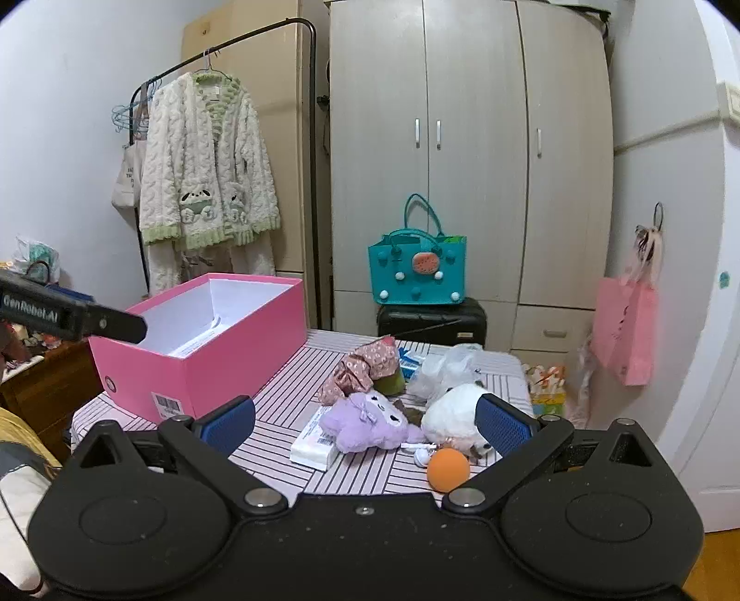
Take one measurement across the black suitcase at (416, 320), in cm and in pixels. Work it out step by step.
True size ~ 35.2 cm
Endpoints: (376, 320), (487, 322)
Size in pixels = sqrt((487 - 376)**2 + (322 - 320)**2) = 111 px
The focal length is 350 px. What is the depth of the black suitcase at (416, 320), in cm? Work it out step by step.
Depth = focal length * true size / size in pixels = 350 * 35.2 / 111 = 111.0 cm
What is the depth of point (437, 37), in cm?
89.0
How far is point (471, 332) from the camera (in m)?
1.045
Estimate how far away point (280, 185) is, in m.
1.333
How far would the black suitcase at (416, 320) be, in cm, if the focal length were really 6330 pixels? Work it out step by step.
Depth = focal length * true size / size in pixels = 6330 * 35.2 / 111 = 2007.4 cm
